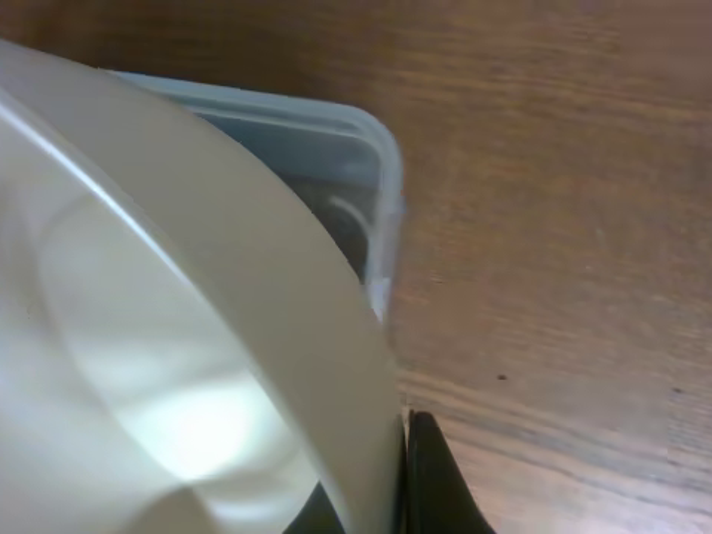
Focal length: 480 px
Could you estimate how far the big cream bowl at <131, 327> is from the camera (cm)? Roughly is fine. 13 centimeters
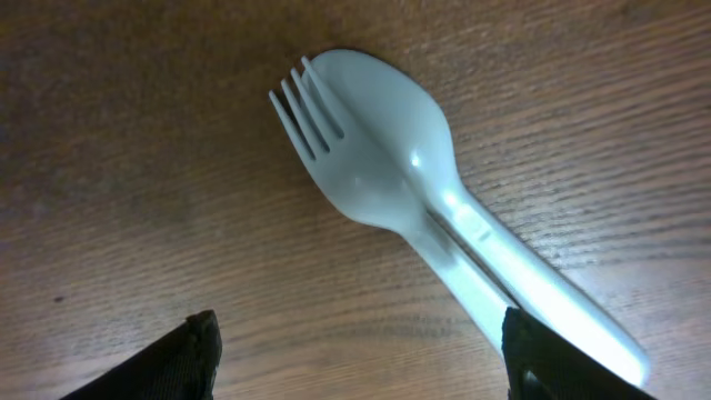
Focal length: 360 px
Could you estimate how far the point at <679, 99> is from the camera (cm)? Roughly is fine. 11 centimeters
